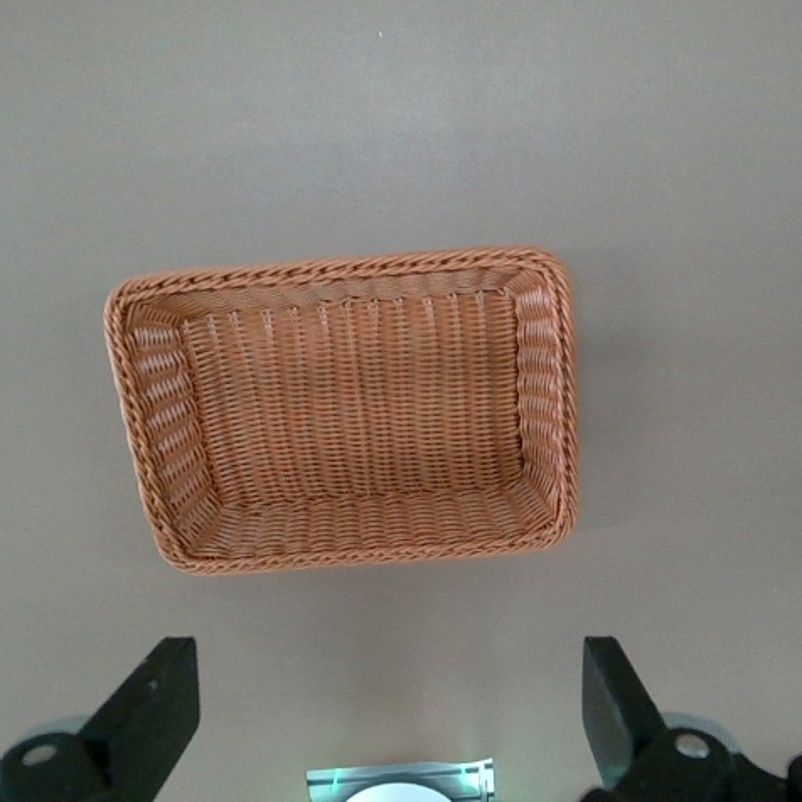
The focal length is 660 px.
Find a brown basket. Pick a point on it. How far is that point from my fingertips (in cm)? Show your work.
Where the fingertips would meet: at (392, 651), depth ≈ 16.4 cm
Brown basket: at (366, 410), depth ≈ 55.4 cm
Forward = object depth - fingertip depth = 55.4 - 16.4 = 39.0 cm
Right of the fingertips ≈ -4.6 cm
Down from the fingertips ≈ -5.8 cm
Distance = √(forward² + right² + down²) = √(39.0² + (-4.6)² + (-5.8)²) = 39.7 cm
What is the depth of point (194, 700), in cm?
15.1
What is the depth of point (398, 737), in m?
0.646
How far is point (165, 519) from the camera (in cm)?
52.1
